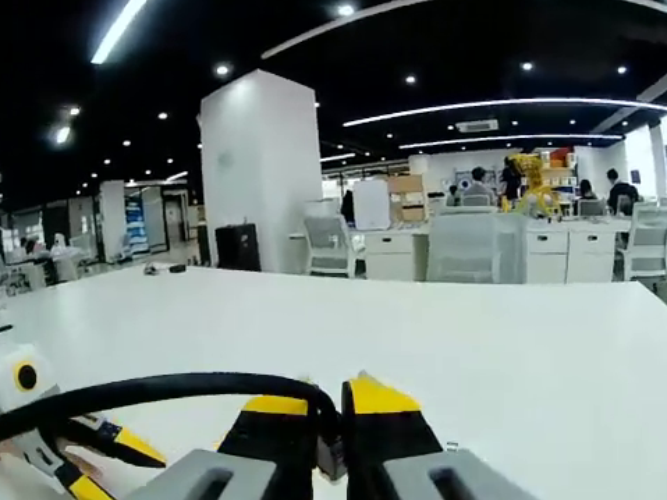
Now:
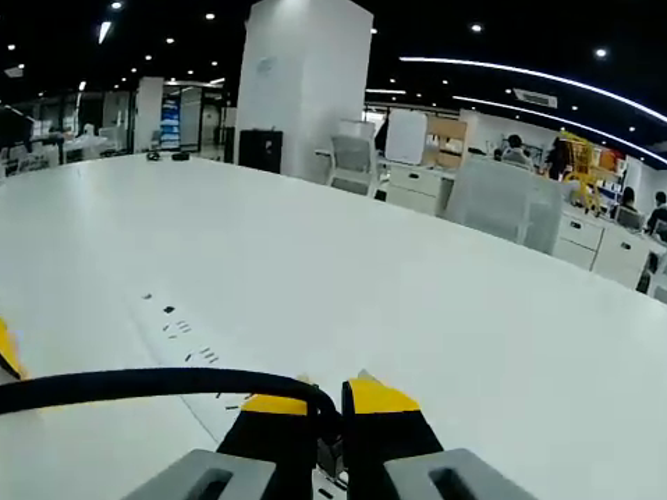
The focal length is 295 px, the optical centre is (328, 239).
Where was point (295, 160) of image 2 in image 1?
[271, 248]
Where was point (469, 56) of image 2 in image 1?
[408, 106]
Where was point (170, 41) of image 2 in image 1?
[127, 143]
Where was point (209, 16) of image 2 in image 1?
[162, 115]
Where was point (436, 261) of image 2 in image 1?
[442, 319]
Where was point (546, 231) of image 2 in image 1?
[517, 255]
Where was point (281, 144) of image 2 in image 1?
[256, 235]
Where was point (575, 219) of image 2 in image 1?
[541, 232]
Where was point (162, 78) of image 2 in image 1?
[121, 181]
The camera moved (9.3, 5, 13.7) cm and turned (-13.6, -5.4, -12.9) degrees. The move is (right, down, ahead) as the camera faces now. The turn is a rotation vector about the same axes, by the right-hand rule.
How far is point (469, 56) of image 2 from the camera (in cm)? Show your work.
Same point in image 1: (408, 106)
Lens distortion: too large to triangulate
Estimated depth ≈ 388.9 cm
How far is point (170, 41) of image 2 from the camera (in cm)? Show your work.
Same point in image 1: (127, 143)
Lens distortion: too large to triangulate
Estimated depth ≈ 368.9 cm
